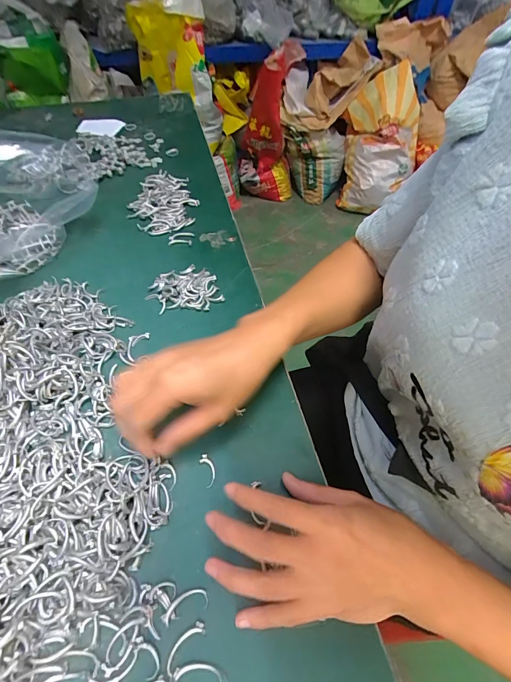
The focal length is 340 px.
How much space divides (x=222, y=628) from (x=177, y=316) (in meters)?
0.27

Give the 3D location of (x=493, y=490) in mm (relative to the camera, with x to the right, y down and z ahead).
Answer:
(135, 85, 195)

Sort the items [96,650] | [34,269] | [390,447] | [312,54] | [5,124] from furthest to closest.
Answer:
[312,54]
[5,124]
[34,269]
[390,447]
[96,650]

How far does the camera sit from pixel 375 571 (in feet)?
0.71

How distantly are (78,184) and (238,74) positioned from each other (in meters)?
1.53

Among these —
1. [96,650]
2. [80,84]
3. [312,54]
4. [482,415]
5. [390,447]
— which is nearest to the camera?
[482,415]

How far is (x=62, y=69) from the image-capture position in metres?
1.13

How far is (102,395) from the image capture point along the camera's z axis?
1.005 feet

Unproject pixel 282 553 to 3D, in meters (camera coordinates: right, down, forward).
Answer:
(0.017, 0.134, 0.217)

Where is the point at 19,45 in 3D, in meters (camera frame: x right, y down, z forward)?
(-0.755, -0.947, 1.092)

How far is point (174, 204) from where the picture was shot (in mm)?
482

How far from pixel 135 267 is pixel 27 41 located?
125.1cm

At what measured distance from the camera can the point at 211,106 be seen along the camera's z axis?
144.2 centimetres

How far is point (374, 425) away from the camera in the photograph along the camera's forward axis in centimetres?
38.6

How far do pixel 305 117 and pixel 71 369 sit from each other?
1.75 m

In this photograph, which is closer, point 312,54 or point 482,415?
point 482,415

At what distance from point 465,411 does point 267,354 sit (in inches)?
5.16

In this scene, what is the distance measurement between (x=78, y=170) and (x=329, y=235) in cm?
126.9

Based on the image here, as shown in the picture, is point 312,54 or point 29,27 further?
point 312,54

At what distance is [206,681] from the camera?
21.2cm

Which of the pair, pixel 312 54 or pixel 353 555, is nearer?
pixel 353 555

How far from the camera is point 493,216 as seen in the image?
0.20 meters

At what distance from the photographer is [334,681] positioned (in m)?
0.21
